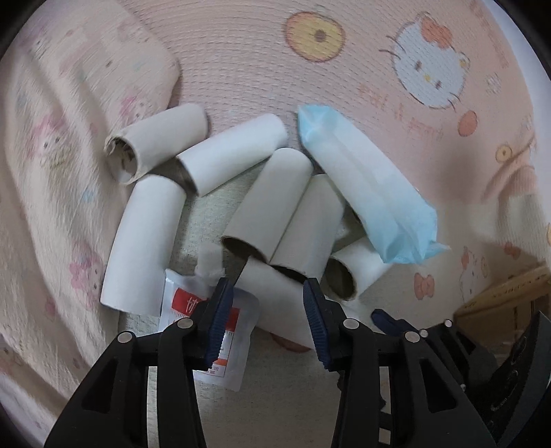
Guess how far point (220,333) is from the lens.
about 8.2 cm
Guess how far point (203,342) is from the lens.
about 6.8 cm
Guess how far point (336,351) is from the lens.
about 6.5 cm
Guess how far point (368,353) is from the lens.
about 5.6 cm
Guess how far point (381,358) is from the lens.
about 6.1 cm
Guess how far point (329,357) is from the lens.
about 6.4 cm
